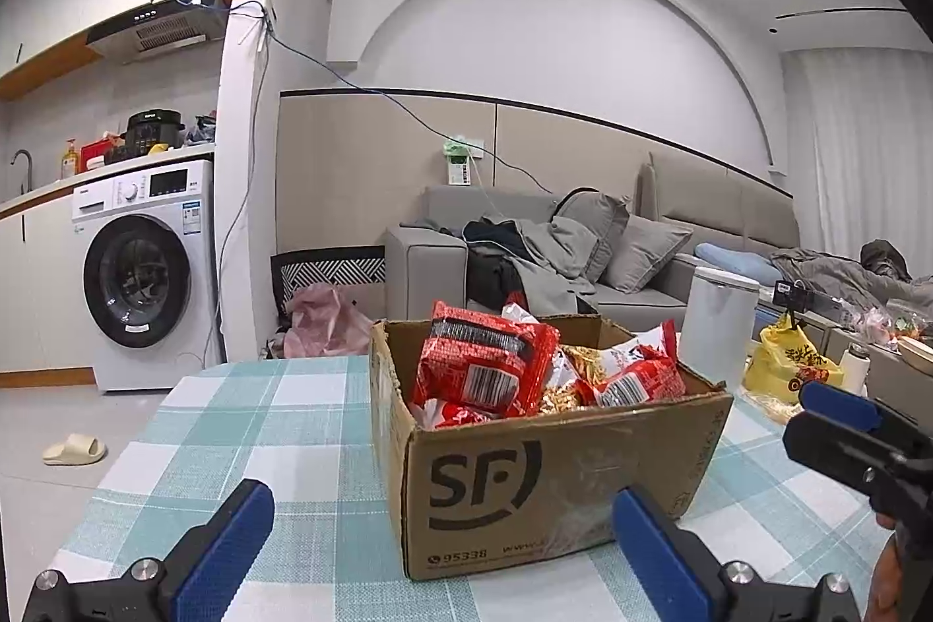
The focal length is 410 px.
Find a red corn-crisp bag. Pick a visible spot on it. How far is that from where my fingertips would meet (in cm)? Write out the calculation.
Where the fingertips would meet: at (440, 470), depth ≈ 13.1 cm
Red corn-crisp bag: at (480, 361), depth ≈ 20.2 cm
Ahead = object depth - fingertip depth = 20.2 - 13.1 = 7.1 cm
Right of the fingertips ≈ 2.0 cm
Down from the fingertips ≈ -3.6 cm
Straight-line distance = sqrt(ahead^2 + right^2 + down^2) = sqrt(7.1^2 + 2.0^2 + (-3.6)^2) = 8.2 cm
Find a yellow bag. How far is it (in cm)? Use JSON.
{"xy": [784, 361], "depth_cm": 59.9}
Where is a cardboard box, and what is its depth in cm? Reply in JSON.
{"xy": [503, 493], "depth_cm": 18.2}
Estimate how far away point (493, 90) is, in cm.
166.9
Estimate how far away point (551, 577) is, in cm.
20.5
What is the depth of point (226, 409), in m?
0.37
